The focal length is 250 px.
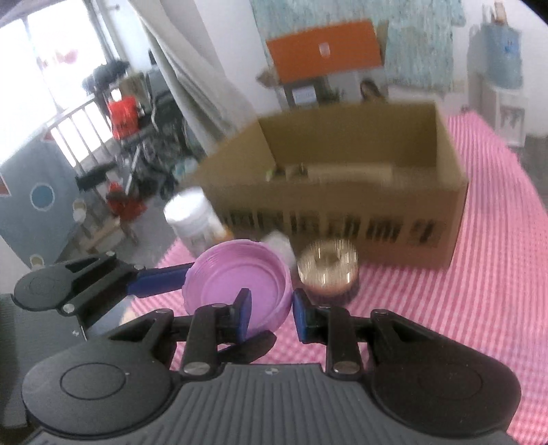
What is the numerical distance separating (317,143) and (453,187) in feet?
0.942

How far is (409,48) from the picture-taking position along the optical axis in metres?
1.057

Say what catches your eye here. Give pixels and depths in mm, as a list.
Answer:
- gold-topped dark jar (327,270): 224 mm
- white bottle (194,219): 260 mm
- white charger (279,241): 265 mm
- open box (343,202): 217 mm

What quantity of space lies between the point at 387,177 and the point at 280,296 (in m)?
0.297

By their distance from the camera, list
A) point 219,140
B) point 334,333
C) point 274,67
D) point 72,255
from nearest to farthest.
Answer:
point 334,333, point 274,67, point 219,140, point 72,255

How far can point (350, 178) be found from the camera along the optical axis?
0.196 m

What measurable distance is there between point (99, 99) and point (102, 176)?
86.4cm

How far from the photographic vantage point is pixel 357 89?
34.44 inches

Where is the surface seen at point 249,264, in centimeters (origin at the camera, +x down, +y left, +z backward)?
(2.0, 1.4, -16.6)

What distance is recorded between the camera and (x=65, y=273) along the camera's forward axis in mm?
122

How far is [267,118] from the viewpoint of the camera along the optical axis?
415mm

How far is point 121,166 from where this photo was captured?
1.485m

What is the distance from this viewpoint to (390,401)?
43 millimetres

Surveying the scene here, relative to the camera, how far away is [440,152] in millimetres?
268

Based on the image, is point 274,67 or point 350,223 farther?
point 274,67

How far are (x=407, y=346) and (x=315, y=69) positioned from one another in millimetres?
1061

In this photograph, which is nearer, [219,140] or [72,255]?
[219,140]

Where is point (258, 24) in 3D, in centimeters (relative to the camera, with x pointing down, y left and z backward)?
(-140.4, 9.2, -128.9)
